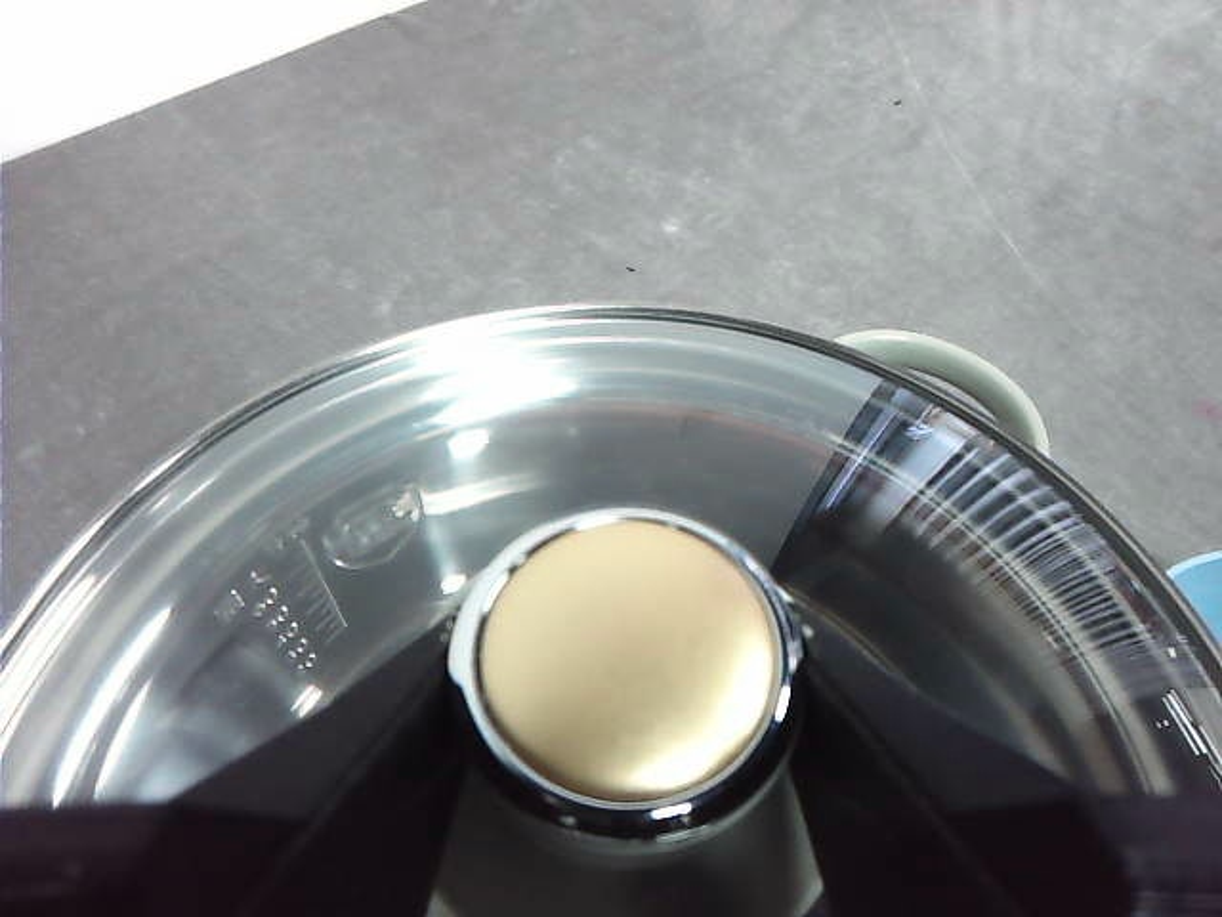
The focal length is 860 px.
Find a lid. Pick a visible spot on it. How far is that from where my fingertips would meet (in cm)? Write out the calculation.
Where the fingertips would meet: pixel (624, 634), depth ~ 13.3 cm
Lid: pixel (308, 543), depth ~ 20.2 cm
Forward = object depth - fingertip depth = 20.2 - 13.3 = 6.9 cm
Right of the fingertips ~ -7.3 cm
Down from the fingertips ~ -0.7 cm
Total distance = sqrt(forward**2 + right**2 + down**2) = sqrt(6.9**2 + (-7.3)**2 + (-0.7)**2) = 10.1 cm
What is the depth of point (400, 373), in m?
0.21
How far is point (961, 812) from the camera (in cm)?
7.4
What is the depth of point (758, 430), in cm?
21.3
